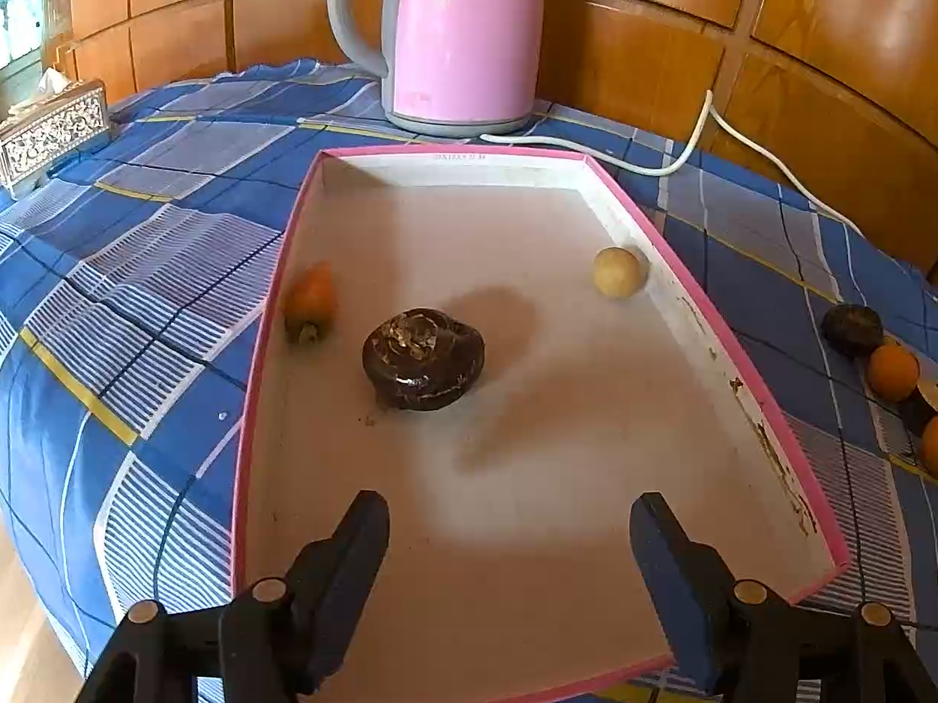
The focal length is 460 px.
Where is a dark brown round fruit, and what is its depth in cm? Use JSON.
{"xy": [424, 360], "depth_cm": 15.6}
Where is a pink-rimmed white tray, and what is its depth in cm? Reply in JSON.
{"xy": [586, 404], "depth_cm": 18.3}
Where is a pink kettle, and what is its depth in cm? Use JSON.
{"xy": [463, 4], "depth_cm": 27.5}
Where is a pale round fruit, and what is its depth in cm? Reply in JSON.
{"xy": [615, 272], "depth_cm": 22.0}
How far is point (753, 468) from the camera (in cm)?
16.6
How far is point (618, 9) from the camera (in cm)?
38.1
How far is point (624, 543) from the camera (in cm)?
14.6
